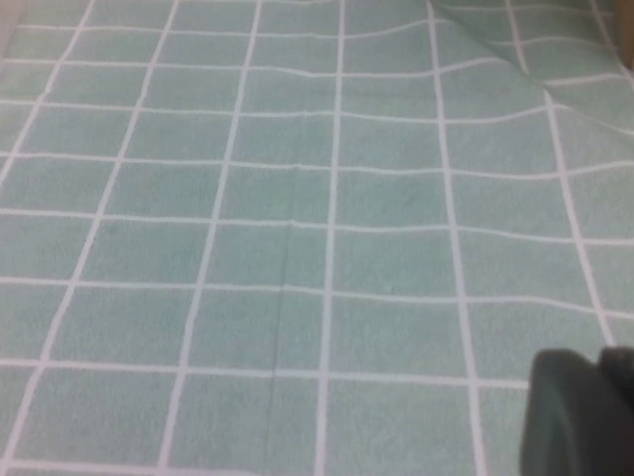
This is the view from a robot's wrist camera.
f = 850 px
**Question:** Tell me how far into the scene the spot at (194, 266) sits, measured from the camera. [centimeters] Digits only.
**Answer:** 31.9

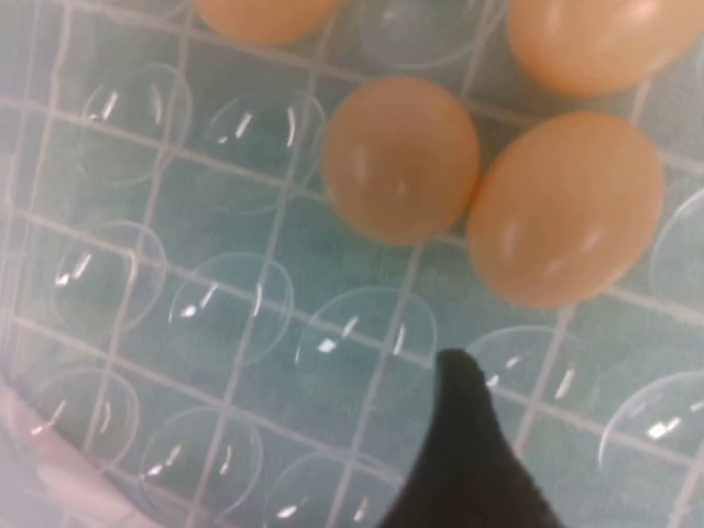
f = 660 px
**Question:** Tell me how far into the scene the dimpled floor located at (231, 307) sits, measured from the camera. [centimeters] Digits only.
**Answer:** 22.7

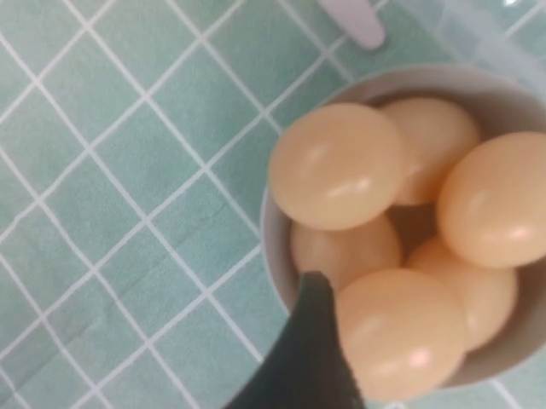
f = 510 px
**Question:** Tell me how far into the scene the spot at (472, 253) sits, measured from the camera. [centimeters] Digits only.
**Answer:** 17.6

